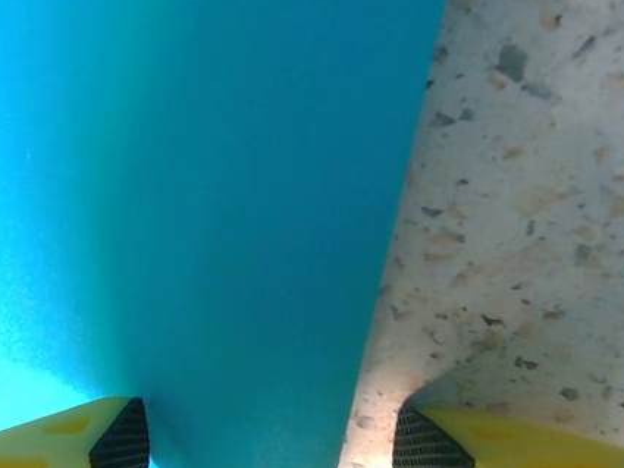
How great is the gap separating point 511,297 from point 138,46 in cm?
5.9

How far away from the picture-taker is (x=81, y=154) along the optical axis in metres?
0.080

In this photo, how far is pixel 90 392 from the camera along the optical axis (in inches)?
3.96

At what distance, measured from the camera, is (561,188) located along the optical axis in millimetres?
71

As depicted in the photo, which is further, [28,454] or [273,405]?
[273,405]

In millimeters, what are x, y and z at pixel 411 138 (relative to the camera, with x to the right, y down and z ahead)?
(12, -12, 71)

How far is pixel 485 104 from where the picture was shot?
0.069 metres

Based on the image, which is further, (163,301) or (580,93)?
(163,301)

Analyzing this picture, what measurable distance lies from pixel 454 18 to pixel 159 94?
38mm

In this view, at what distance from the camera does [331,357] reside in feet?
0.286

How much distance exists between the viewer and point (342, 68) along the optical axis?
0.224 ft

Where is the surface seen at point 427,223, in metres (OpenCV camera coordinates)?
(0.015, -0.001, 0.076)

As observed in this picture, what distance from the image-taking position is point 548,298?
7.8cm

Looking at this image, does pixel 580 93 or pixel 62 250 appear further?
pixel 62 250

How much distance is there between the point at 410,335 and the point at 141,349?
0.043 metres

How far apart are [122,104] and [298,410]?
2.12 inches

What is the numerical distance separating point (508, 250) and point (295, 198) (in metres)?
0.028

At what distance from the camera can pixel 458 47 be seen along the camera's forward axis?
6.6 cm

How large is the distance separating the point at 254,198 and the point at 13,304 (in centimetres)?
4.9

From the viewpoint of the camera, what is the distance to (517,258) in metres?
0.076

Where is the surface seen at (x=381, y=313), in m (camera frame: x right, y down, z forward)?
(0.010, 0.011, 0.083)
